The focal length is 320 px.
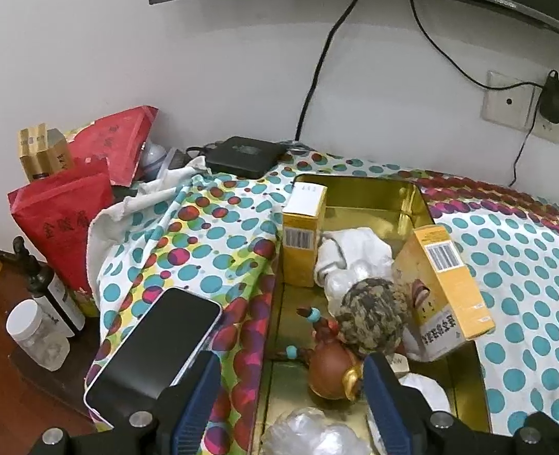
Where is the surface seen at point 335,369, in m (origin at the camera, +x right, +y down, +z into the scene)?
(0.038, 0.094, 0.195)

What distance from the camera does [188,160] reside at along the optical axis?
20.92 inches

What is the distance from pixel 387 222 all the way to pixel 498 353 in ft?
0.69

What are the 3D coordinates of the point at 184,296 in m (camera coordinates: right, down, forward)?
(-0.096, 0.067, 0.301)

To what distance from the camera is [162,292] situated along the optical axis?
32.1cm

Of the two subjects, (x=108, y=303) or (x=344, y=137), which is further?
(x=344, y=137)

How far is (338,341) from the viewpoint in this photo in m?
0.21

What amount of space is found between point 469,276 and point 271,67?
449 millimetres

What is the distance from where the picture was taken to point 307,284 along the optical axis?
30.5 centimetres

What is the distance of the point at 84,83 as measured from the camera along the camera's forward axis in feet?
1.88

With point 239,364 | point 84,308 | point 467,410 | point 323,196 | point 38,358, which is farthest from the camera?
point 84,308

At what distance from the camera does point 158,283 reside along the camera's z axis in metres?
0.33

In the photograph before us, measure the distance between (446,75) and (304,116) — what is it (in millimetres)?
251

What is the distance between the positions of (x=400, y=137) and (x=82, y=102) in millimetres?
691

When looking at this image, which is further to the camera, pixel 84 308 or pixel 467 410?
pixel 84 308

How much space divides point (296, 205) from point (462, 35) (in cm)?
39.8

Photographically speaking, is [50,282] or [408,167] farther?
[408,167]

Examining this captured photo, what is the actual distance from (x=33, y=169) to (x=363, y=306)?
545mm

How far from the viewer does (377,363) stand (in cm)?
10.5

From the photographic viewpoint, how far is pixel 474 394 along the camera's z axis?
171 mm

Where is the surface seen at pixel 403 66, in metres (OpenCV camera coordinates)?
(0.188, -0.261, 0.427)

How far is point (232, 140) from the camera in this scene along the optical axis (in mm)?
558

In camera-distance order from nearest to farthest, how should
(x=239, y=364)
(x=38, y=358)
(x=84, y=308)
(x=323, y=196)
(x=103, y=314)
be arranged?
(x=239, y=364), (x=323, y=196), (x=103, y=314), (x=38, y=358), (x=84, y=308)
